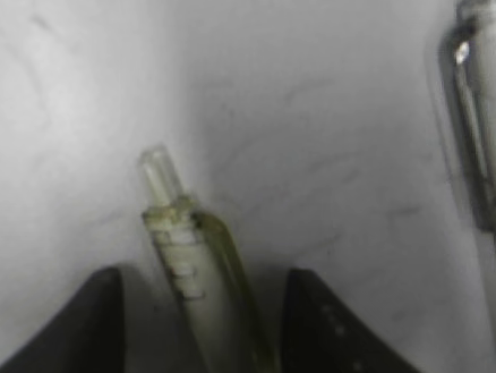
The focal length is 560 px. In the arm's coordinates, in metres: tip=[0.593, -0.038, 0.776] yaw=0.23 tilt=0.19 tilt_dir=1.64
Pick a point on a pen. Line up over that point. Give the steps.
Pen: pixel (207, 299)
Going straight down, the gripper lands at: (200, 307)
Error right in the image ≈ 0.002 m
Error up in the image ≈ 0.004 m
Image right, in the arm's axes = (cos(yaw), sin(yaw)) = (cos(0.23), sin(0.23)) = (0.974, 0.228)
Image up, in the arm's axes = (-sin(yaw), cos(yaw)) = (-0.228, 0.974)
Move = error right × image right + error up × image up = 0.002 × (0.974, 0.228) + 0.004 × (-0.228, 0.974) = (0.001, 0.004) m
Target = tip + move = (0.593, -0.038) + (0.001, 0.004) = (0.594, -0.034) m
Distance to move = √(0.001² + 0.004²) = 0.004 m
Lined up before the move (within 0.02 m)? 0.004 < 0.02, so yes
